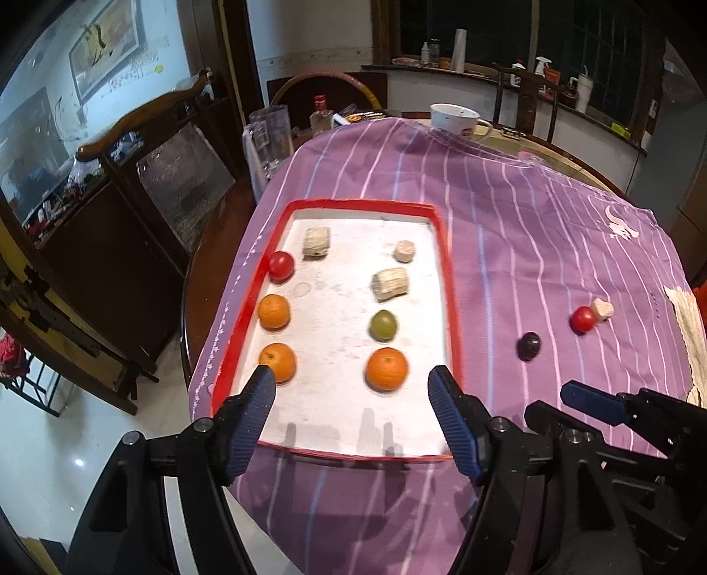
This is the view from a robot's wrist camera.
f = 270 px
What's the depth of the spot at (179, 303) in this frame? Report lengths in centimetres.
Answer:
113.5 centimetres
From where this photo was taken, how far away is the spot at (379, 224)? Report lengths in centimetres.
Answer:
35.5 centimetres
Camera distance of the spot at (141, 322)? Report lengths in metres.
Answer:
0.923 metres
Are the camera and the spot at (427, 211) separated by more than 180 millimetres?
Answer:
yes
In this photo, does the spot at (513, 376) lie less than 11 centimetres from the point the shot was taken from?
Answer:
no
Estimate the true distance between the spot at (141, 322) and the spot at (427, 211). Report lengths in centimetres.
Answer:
119.7 centimetres
